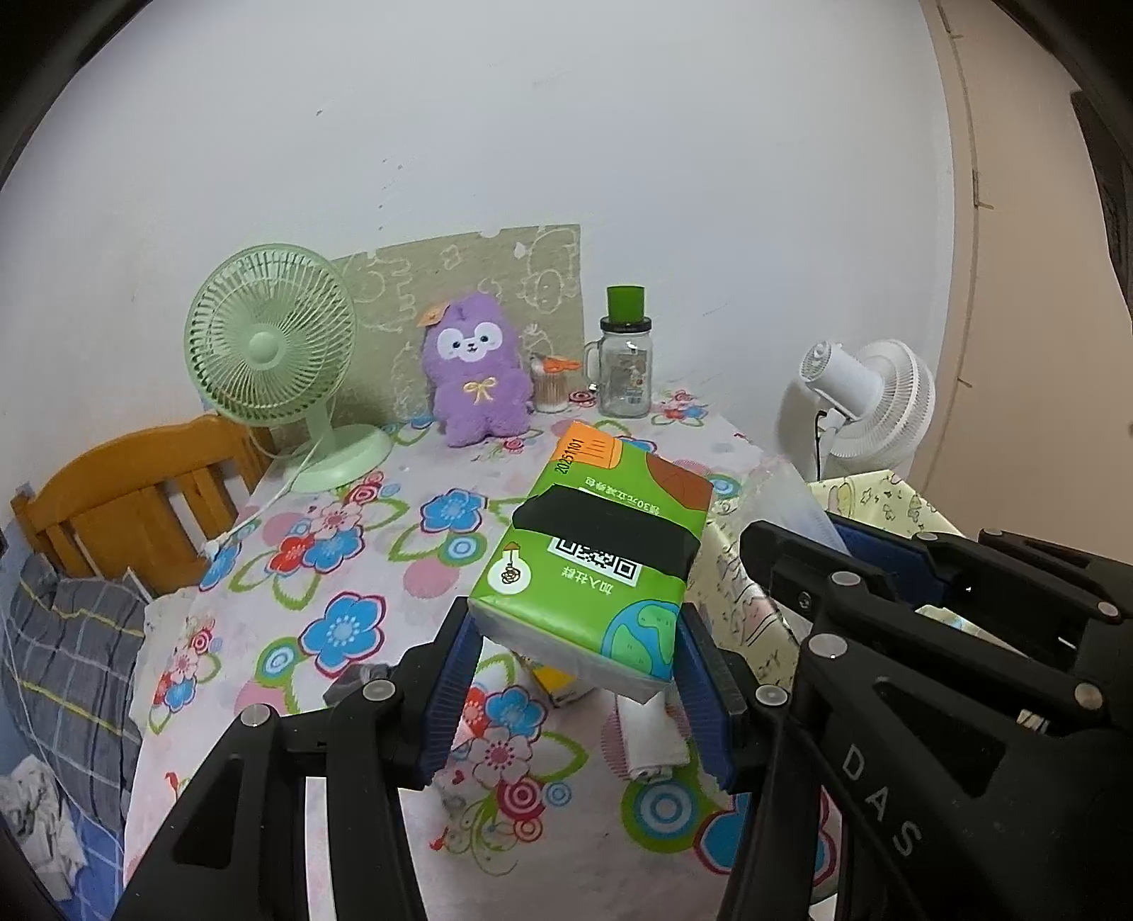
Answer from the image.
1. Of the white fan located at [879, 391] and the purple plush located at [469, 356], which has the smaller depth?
Looks like the purple plush.
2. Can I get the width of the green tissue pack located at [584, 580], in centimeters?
It's about 4.8 cm across.
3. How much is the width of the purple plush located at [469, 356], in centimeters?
Somewhere near 12.7 cm.
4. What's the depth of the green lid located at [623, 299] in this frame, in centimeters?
It's about 54.1 cm away.
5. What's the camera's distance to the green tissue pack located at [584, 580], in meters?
I'd estimate 0.104 m.
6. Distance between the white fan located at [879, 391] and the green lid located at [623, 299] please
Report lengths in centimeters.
approx 52.5 cm
